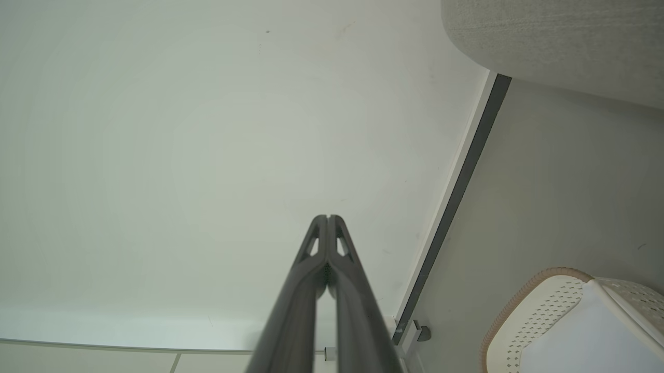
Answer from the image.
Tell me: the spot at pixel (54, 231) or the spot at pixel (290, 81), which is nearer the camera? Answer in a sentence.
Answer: Between the spot at pixel (54, 231) and the spot at pixel (290, 81), the one that comes first in depth is the spot at pixel (290, 81).
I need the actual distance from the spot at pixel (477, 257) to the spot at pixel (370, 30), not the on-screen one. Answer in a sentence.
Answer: distance from the spot at pixel (477, 257) to the spot at pixel (370, 30) is roughly 652 mm
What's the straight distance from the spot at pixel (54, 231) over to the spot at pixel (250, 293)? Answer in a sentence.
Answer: The segment joining the spot at pixel (54, 231) and the spot at pixel (250, 293) has a length of 663 mm.
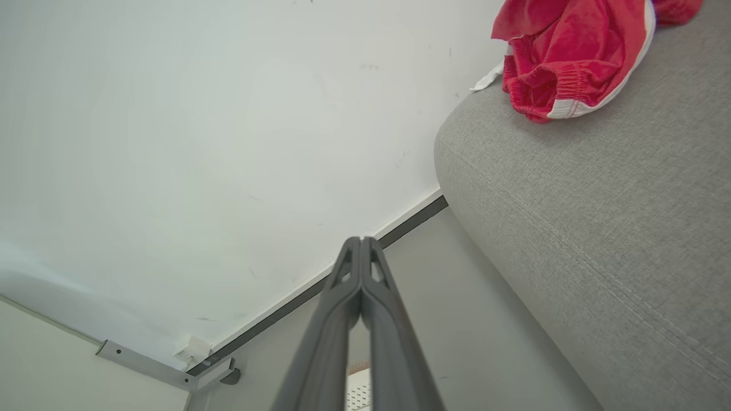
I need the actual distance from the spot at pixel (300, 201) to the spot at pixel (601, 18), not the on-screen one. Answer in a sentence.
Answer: distance from the spot at pixel (300, 201) to the spot at pixel (601, 18) is roughly 668 mm
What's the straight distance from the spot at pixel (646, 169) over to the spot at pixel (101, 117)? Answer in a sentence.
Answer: The segment joining the spot at pixel (646, 169) and the spot at pixel (101, 117) has a length of 893 mm.
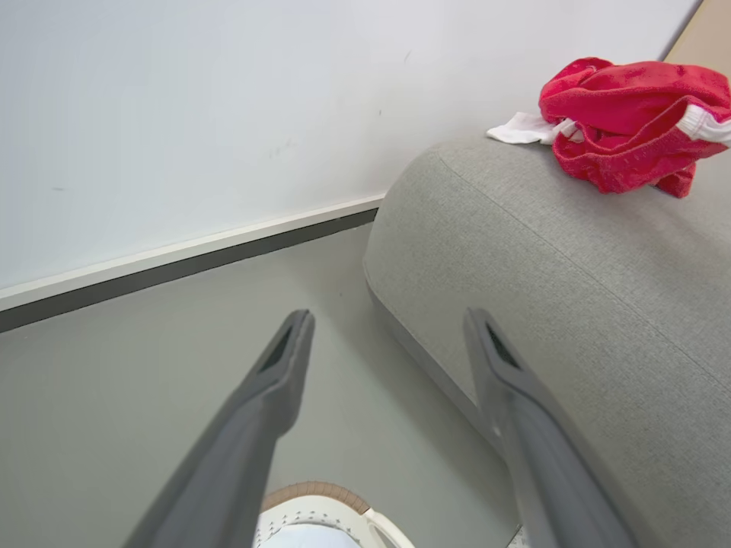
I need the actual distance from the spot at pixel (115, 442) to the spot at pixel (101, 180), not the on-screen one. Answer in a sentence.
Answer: distance from the spot at pixel (115, 442) to the spot at pixel (101, 180) is roughly 324 mm
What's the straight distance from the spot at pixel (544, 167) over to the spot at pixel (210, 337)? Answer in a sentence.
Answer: The segment joining the spot at pixel (544, 167) and the spot at pixel (210, 337) has a length of 525 mm.
